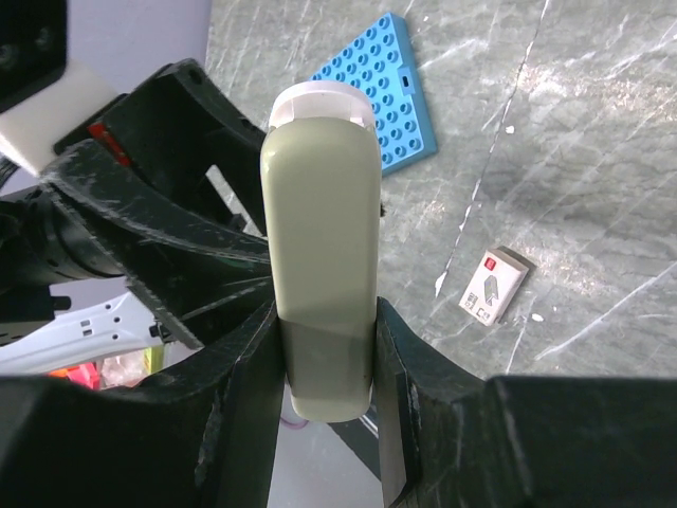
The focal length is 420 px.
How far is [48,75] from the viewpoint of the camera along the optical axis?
16.0 centimetres

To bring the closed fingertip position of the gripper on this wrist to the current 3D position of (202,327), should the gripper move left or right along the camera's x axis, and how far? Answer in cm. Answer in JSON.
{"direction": "left", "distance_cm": 5.9}

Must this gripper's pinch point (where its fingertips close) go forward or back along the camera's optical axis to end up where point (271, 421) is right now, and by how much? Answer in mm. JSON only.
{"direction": "back", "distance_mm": 34}

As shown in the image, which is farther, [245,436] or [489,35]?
[489,35]

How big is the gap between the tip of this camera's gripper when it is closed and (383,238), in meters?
0.27

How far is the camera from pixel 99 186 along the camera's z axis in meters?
0.14

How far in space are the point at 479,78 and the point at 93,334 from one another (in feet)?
1.47

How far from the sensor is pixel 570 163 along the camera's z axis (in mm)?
284

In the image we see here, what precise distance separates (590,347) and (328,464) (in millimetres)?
352

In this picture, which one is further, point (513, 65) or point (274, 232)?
point (513, 65)

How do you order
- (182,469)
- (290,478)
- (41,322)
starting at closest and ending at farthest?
(182,469) < (41,322) < (290,478)

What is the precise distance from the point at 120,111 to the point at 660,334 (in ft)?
1.06

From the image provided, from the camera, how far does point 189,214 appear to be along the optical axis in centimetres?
16.1

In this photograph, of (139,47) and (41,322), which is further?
(139,47)

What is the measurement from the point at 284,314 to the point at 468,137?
274 millimetres

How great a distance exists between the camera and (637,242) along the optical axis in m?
0.26

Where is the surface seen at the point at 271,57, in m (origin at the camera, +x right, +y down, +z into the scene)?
(-0.093, -0.242, 0.517)

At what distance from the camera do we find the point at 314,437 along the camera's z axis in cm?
52.3

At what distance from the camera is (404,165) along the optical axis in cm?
38.1

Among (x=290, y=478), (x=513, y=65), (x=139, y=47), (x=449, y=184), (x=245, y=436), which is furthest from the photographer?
(x=139, y=47)

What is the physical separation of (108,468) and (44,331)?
0.48 m

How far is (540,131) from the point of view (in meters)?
0.30

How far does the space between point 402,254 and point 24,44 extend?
31.3cm

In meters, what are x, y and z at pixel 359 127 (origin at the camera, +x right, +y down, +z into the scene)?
(0.003, -0.028, 0.093)

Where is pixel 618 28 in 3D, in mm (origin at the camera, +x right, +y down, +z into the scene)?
(170, -139, 257)

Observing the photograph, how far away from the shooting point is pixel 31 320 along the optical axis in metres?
0.24

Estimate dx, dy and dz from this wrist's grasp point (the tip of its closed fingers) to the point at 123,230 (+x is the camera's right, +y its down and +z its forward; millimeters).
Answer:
(-79, -27, 8)
